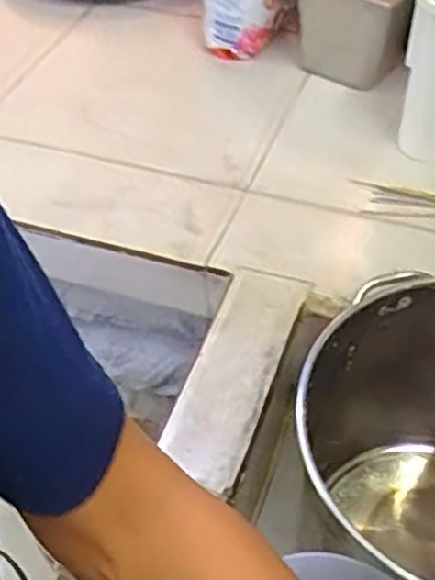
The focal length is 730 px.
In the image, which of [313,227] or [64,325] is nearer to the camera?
[64,325]

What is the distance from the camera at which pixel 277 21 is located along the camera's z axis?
1176mm

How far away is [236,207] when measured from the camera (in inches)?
36.18

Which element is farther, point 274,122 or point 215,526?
point 274,122

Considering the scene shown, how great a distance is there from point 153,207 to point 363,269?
27.2 cm

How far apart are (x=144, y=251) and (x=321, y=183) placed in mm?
253

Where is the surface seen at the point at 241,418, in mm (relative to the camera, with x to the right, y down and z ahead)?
(23, 124, 693)

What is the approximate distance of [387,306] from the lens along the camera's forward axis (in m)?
0.68

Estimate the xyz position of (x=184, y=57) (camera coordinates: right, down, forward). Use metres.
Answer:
(-0.053, -0.379, 1.223)

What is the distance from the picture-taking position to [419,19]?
86.5cm

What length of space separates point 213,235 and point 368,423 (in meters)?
0.31

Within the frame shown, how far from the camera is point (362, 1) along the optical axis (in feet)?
3.31

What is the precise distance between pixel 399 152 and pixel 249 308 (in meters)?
0.35

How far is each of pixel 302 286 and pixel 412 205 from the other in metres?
0.20

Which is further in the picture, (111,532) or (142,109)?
(142,109)

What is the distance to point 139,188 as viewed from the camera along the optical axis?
0.95 meters

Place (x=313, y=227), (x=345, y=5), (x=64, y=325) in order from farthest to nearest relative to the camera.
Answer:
(x=345, y=5), (x=313, y=227), (x=64, y=325)

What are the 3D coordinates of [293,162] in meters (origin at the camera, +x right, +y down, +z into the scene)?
(0.101, -0.167, 0.978)

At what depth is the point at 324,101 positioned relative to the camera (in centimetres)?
110.3

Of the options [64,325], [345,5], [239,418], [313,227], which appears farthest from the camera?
[345,5]

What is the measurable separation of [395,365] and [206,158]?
0.38m

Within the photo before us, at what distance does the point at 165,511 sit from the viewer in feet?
1.11

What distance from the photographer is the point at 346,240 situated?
0.87 meters
